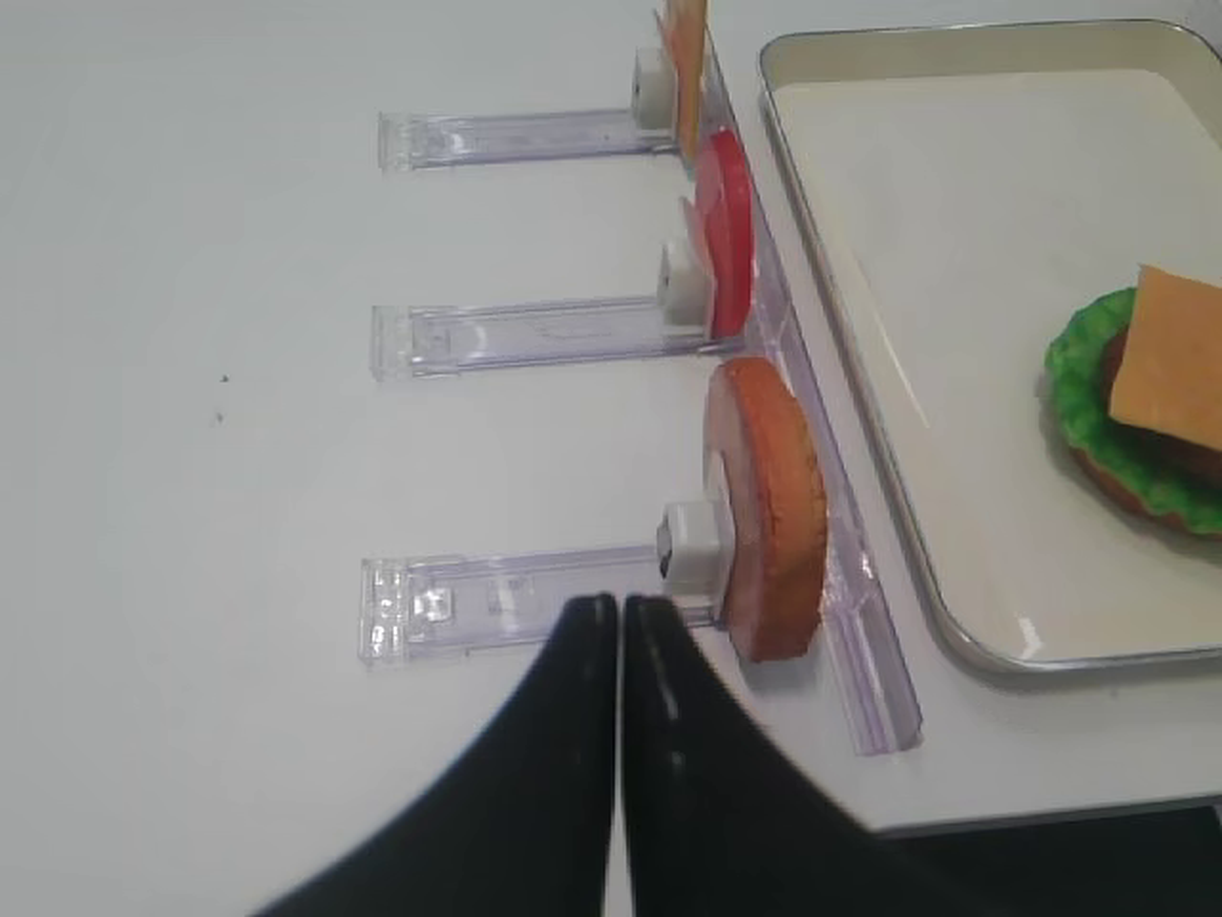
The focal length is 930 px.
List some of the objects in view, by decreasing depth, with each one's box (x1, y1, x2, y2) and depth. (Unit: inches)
1. white tray: [762, 21, 1222, 671]; 18.5 in
2. red toy tomato slice: [695, 130, 754, 340]; 14.3 in
3. brown toy patty: [705, 357, 829, 661]; 10.2 in

